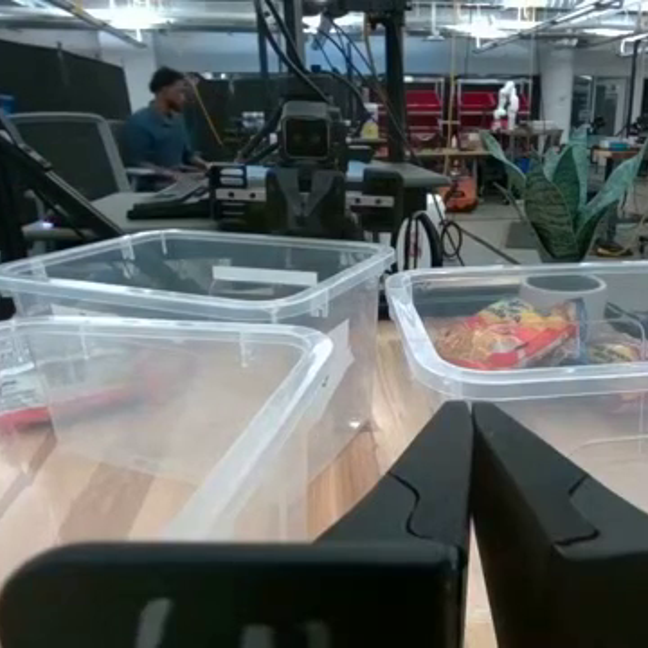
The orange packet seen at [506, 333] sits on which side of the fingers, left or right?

right

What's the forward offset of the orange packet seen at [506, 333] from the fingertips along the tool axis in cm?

28.3 centimetres

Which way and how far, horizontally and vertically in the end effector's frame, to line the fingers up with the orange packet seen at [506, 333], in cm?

right: 5.5 centimetres, down: 9.2 centimetres

